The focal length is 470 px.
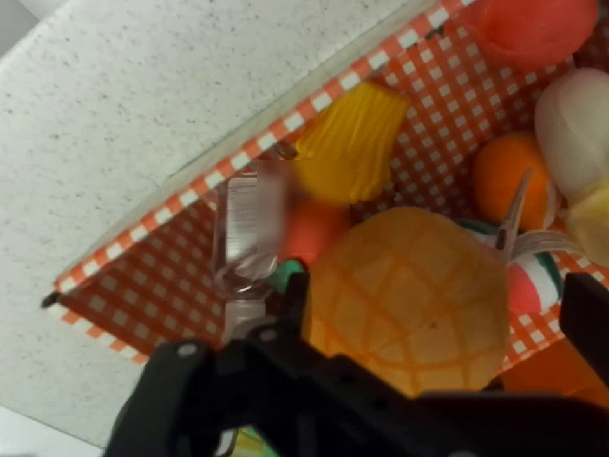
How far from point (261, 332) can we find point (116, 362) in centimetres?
24.3

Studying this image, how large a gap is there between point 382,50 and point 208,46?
0.377ft

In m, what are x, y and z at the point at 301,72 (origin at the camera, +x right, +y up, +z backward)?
(-0.001, 0.077, -0.229)

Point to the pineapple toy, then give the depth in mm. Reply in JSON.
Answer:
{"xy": [406, 304], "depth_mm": 171}

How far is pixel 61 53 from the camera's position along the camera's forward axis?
0.21 m

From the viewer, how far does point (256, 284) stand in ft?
0.73

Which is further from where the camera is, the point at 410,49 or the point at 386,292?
the point at 410,49

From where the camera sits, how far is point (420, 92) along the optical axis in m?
0.24

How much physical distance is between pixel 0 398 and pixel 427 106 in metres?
0.33

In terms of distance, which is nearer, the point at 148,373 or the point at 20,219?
the point at 148,373

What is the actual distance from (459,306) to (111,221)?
0.613ft

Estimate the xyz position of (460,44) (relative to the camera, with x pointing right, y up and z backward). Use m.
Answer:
(0.078, 0.092, -0.227)

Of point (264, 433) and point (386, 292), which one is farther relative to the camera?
point (386, 292)

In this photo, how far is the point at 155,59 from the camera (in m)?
0.22

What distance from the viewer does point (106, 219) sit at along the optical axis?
0.26 meters

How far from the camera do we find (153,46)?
0.707 ft

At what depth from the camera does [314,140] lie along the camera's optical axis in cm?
22.9

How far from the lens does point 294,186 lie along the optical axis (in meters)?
0.23
